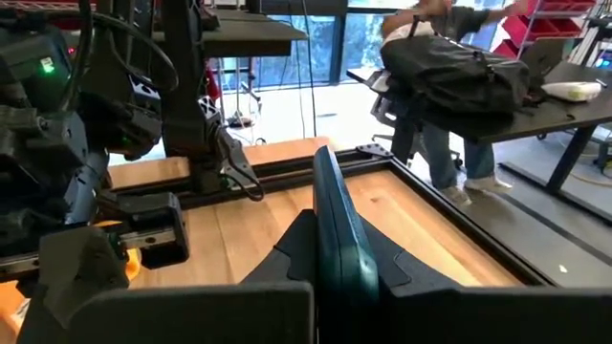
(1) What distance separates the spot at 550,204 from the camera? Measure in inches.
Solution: 77.6in
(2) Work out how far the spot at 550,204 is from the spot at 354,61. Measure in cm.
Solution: 248.5cm
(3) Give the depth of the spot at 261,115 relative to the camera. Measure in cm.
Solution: 302.2cm
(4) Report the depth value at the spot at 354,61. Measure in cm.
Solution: 366.7cm
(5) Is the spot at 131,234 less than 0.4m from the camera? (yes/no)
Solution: yes
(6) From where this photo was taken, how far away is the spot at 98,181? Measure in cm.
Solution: 24.0cm
